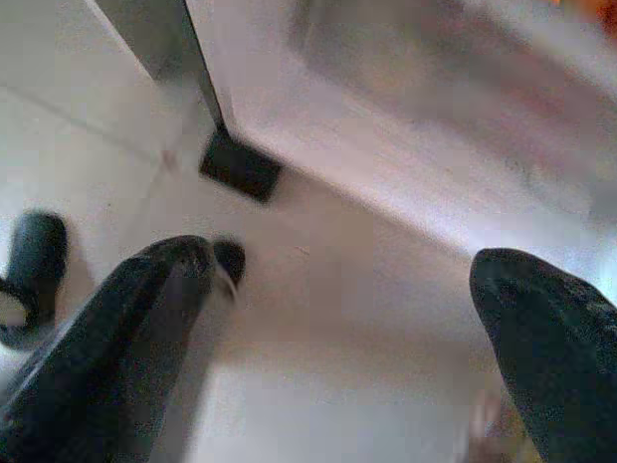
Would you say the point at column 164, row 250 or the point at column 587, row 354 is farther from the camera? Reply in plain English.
The more distant is the point at column 164, row 250.

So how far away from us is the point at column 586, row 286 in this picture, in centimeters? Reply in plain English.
Its depth is about 7.3 cm.

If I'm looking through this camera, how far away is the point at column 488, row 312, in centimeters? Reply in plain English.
Somewhere near 9.4 cm.

